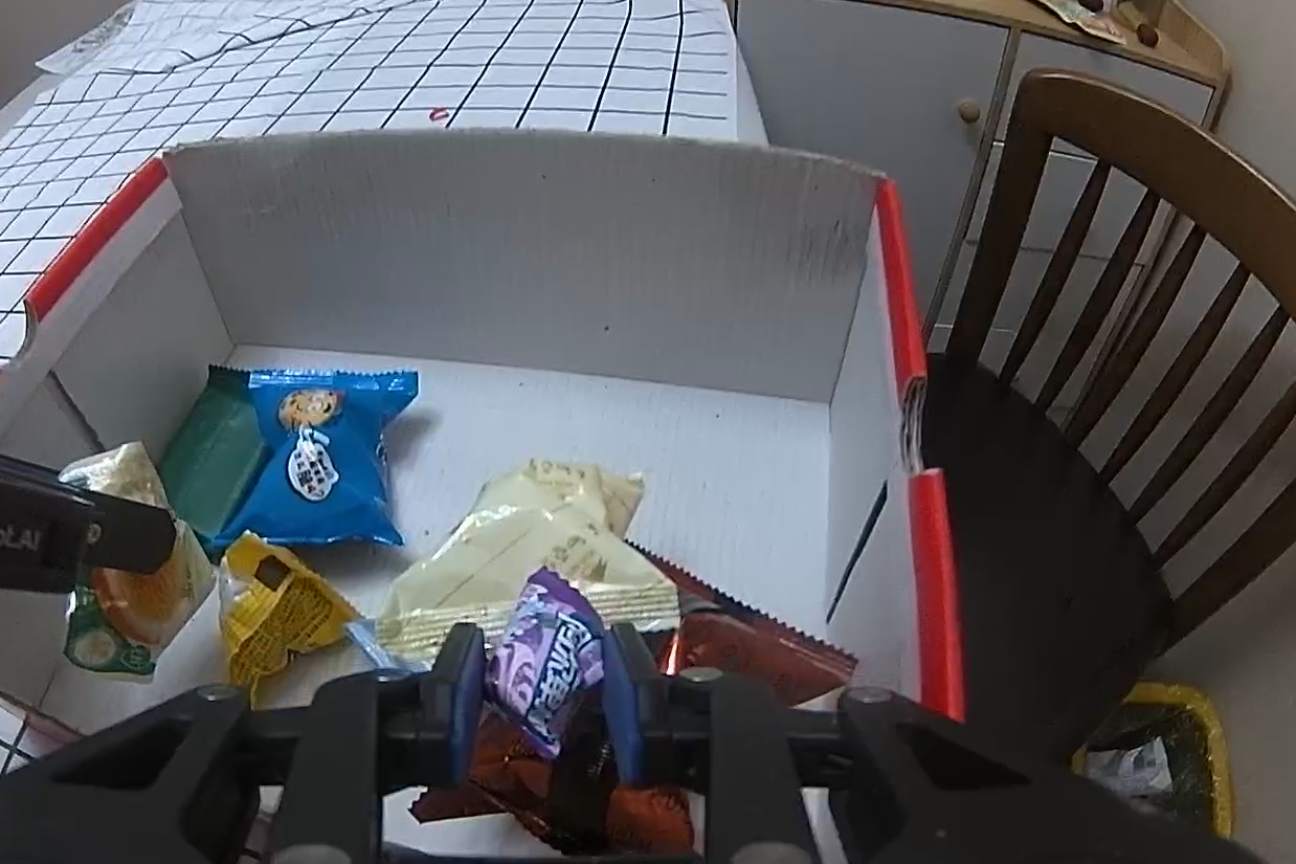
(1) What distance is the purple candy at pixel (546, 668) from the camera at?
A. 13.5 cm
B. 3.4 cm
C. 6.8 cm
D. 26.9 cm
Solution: A.
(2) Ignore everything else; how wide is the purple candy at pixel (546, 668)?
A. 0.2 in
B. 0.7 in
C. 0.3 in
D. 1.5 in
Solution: B.
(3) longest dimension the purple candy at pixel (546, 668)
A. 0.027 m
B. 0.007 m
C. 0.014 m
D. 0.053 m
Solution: A.
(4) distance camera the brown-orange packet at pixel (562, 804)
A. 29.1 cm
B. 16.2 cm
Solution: B.
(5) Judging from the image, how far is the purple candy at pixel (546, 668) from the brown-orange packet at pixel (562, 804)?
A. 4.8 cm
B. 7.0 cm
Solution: A.
